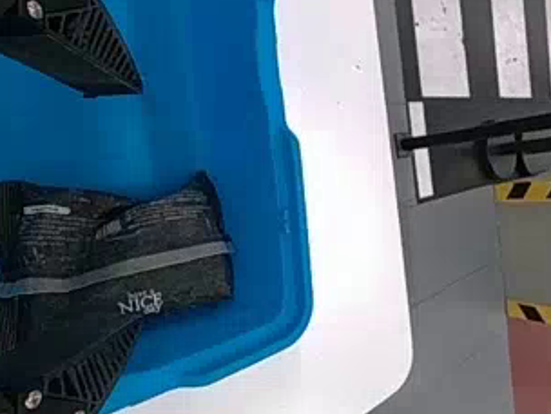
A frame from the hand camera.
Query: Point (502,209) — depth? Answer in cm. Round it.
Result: Maybe 201 cm.
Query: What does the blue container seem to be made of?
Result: It seems to be made of smooth plastic.
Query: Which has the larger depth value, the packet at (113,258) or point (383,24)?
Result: point (383,24)
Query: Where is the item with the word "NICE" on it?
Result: Inside the blue bin
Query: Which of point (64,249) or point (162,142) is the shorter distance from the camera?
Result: Point (64,249), I think.
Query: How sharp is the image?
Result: The image is somewhat soft and grainy, so the small print is hard to read.
